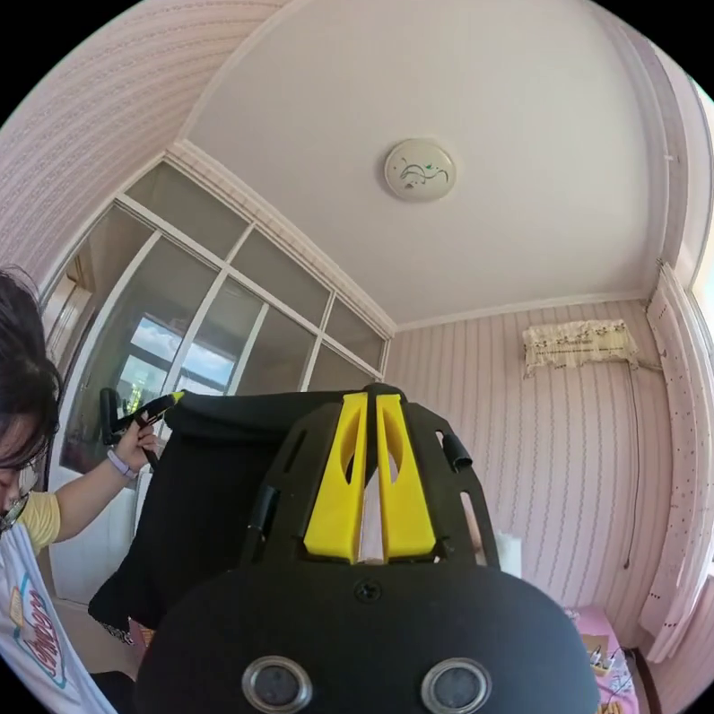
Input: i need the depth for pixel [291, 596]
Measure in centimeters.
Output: I'd say 4 cm.
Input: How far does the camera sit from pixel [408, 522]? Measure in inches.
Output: The camera is 2 in from pixel [408, 522].
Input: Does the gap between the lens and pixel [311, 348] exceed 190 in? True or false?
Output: False
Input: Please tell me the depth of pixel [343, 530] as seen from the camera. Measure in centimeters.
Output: Its depth is about 6 cm.
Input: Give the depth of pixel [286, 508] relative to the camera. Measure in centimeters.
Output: Roughly 6 cm.
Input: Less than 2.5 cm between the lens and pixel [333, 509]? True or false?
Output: False
